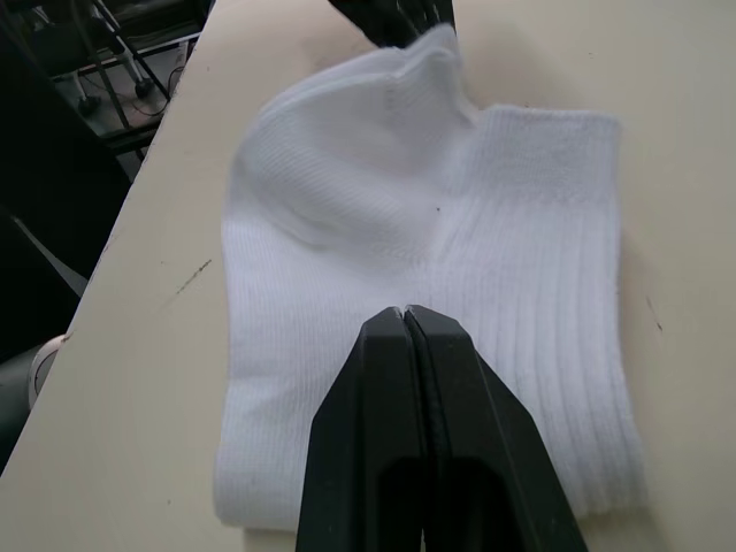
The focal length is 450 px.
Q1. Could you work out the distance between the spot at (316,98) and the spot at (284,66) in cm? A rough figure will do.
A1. Somewhere around 16cm.

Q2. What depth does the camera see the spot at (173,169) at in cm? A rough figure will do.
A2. About 21cm.

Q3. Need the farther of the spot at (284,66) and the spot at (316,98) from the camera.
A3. That would be the spot at (284,66).

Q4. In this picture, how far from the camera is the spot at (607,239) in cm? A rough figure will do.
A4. I'd say 11cm.

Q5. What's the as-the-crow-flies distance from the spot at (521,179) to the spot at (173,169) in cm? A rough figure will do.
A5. 17cm

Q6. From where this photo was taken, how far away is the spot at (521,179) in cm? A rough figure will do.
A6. About 12cm from the camera.

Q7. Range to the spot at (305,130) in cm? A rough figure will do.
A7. About 12cm.

